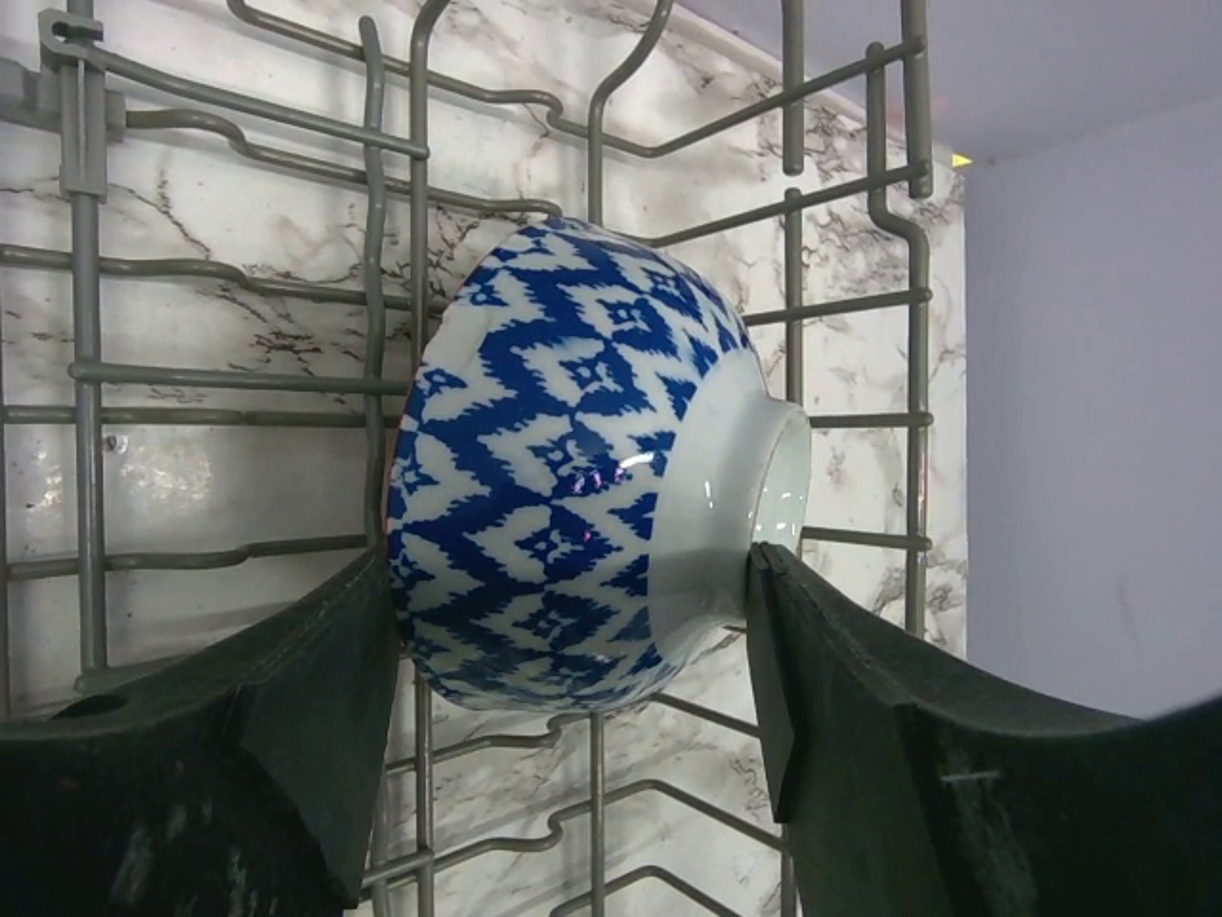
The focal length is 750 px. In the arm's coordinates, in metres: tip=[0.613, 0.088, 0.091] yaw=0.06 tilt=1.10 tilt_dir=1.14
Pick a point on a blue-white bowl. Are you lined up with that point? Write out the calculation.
Blue-white bowl: pixel (596, 457)
Going straight down, the gripper lands at: (587, 562)
Error right in the picture: about -0.015 m
Error up in the picture: about 0.020 m
Picture right, in the arm's axes = (cos(yaw), sin(yaw)) = (cos(0.06), sin(0.06)) = (0.998, 0.060)
Picture up, in the arm's axes = (-sin(yaw), cos(yaw)) = (-0.060, 0.998)
Move = error right * picture right + error up * picture up = -0.015 * (0.998, 0.060) + 0.020 * (-0.060, 0.998) = (-0.016, 0.019) m
Target = tip + move = (0.613, 0.088) + (-0.016, 0.019) = (0.597, 0.107) m
Length of the move = sqrt((-0.016)^2 + 0.019^2) = 0.025 m
Lined up (within 0.02 m)? 0.025 >= 0.02, so no
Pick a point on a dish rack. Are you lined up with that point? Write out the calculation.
Dish rack: pixel (83, 109)
Going straight down, the gripper lands at: (587, 562)
Error right in the picture: about -0.078 m
Error up in the picture: about 0.087 m
Picture right, in the arm's axes = (cos(yaw), sin(yaw)) = (cos(0.06), sin(0.06)) = (0.998, 0.060)
Picture up, in the arm's axes = (-sin(yaw), cos(yaw)) = (-0.060, 0.998)
Move = error right * picture right + error up * picture up = -0.078 * (0.998, 0.060) + 0.087 * (-0.060, 0.998) = (-0.083, 0.082) m
Target = tip + move = (0.613, 0.088) + (-0.083, 0.082) = (0.530, 0.170) m
Length of the move = sqrt((-0.083)^2 + 0.082^2) = 0.117 m
Lined up (within 0.02 m)? 0.117 >= 0.02, so no
